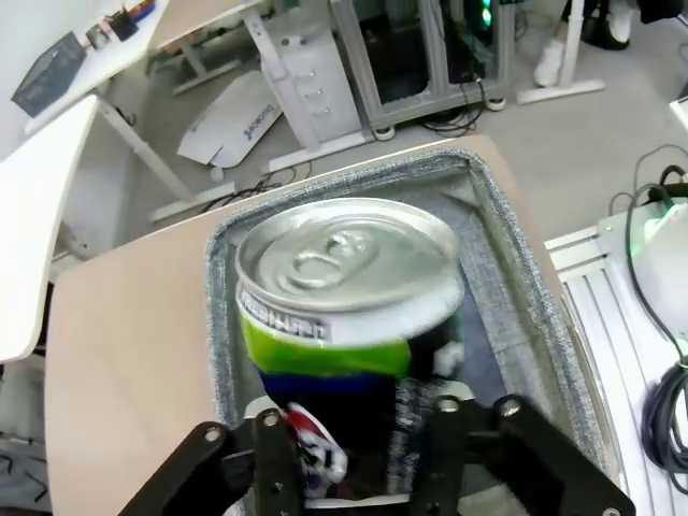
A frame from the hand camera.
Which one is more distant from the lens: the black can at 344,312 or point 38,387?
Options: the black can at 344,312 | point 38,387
point 38,387
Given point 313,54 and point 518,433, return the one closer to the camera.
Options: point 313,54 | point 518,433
point 518,433
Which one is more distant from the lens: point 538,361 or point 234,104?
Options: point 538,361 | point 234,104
point 234,104
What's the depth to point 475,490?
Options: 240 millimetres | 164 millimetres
240 millimetres
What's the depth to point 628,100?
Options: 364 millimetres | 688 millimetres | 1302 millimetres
1302 millimetres
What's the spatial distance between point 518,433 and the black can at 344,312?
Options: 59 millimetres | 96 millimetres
59 millimetres
